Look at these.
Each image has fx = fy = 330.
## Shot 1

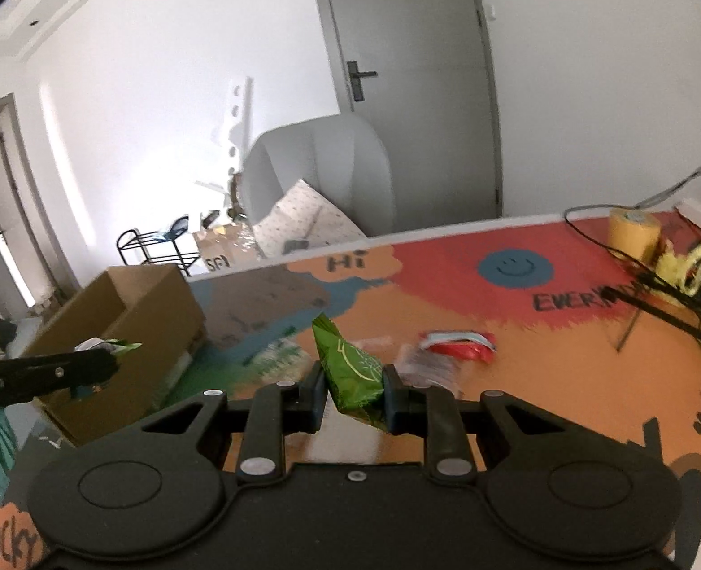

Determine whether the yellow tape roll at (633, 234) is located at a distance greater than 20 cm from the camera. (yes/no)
yes
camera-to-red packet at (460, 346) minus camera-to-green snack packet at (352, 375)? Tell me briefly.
The gap is 13.7 cm.
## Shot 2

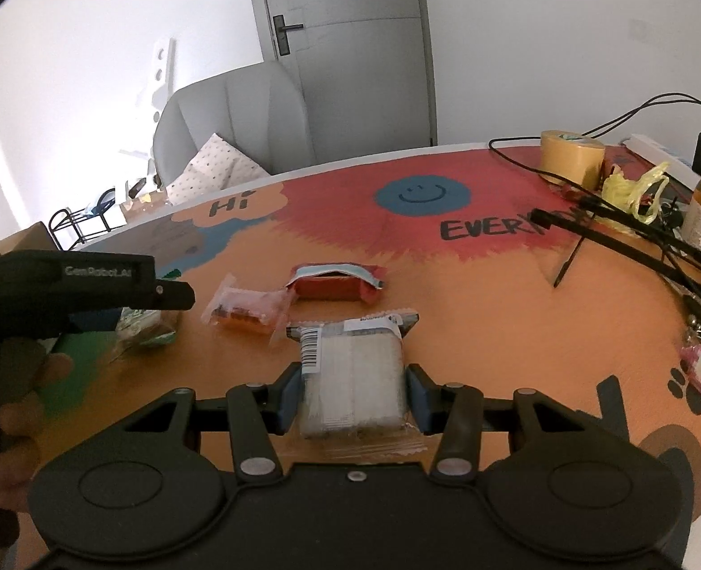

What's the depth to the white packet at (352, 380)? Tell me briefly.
12.4 cm.
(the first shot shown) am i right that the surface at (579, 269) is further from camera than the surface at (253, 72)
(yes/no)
no
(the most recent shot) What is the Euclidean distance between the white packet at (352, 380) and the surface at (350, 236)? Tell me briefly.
It's about 17.2 cm.
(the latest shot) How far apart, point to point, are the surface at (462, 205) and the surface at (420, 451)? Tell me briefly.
I get 23.4 cm.
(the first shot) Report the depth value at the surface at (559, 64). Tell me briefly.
84.0 cm, roughly.
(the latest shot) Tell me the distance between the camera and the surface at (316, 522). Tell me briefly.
It's roughly 4.3 cm from the lens.
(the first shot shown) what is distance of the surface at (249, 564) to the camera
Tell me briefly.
Estimated at 3.3 cm.
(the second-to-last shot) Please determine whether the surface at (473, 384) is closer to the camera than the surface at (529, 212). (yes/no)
yes
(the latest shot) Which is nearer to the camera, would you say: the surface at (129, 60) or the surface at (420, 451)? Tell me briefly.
That would be the surface at (420, 451).
